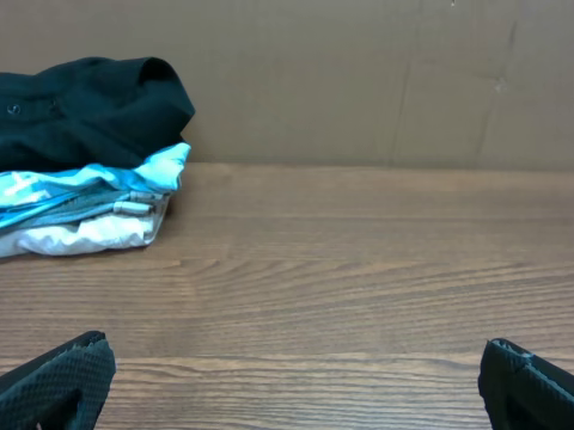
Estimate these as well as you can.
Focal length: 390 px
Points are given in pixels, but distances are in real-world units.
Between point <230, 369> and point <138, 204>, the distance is 20.1 cm.
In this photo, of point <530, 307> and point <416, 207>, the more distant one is point <416, 207>.
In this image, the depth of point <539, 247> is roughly 43.6 cm.
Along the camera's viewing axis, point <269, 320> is 33.1 cm out.
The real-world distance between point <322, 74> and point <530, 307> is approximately 39.9 cm.
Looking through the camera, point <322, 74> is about 56.2 cm away.
